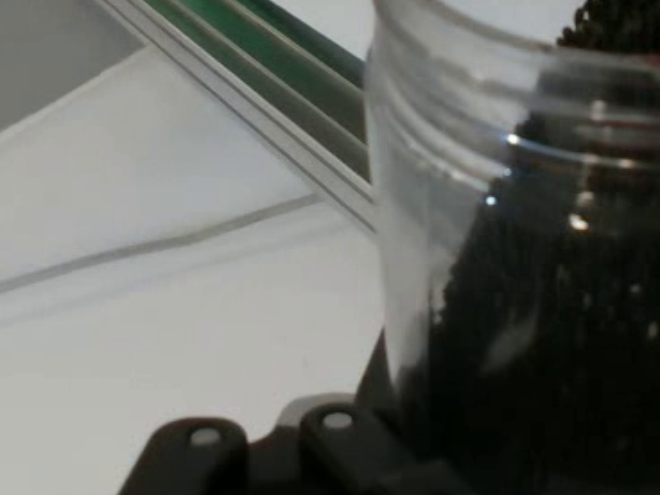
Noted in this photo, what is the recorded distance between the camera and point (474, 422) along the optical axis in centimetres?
13.5

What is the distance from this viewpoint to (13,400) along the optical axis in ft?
2.258

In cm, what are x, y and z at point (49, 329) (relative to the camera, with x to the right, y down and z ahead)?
(-18.2, 5.3, 71.9)

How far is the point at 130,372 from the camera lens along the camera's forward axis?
67.9cm

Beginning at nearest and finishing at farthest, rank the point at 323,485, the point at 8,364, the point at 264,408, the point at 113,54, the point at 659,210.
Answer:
1. the point at 659,210
2. the point at 323,485
3. the point at 264,408
4. the point at 8,364
5. the point at 113,54

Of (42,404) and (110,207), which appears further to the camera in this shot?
(110,207)

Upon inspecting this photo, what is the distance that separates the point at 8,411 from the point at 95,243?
5.23 inches

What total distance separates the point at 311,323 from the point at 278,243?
7.3cm

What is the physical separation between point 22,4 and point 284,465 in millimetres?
932

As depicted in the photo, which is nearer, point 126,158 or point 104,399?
point 104,399

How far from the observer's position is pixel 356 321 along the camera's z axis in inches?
25.88

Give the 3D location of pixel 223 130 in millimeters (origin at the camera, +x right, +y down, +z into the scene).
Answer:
(-79, -87, 796)

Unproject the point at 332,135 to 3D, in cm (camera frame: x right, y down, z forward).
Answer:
(0.2, -6.8, 65.1)

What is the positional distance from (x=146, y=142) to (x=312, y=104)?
0.187 meters

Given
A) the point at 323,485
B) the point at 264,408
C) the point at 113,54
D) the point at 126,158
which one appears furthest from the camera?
the point at 113,54

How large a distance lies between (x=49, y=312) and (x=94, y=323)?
0.037 m

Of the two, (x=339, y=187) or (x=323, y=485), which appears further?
(x=339, y=187)

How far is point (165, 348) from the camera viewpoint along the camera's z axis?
683 millimetres

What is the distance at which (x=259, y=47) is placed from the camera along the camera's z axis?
0.736 meters

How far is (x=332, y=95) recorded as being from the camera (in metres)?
0.677

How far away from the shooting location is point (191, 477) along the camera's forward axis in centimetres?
12.6

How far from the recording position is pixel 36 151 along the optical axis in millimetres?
842
